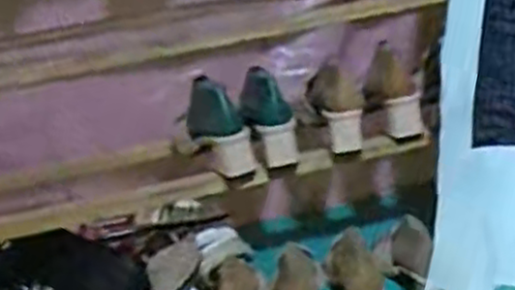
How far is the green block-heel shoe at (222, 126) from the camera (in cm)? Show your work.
Opposite edges: (194, 77), (251, 175)
Actual span across the view ≈ 16.3 cm
Span in pixels = √((251 - 194)² + (175 - 77)²) = 113 px
Focal length ≈ 770 px
Depth = focal length · actual span / span in pixels = 770 · 16.3 / 113 = 111.1 cm
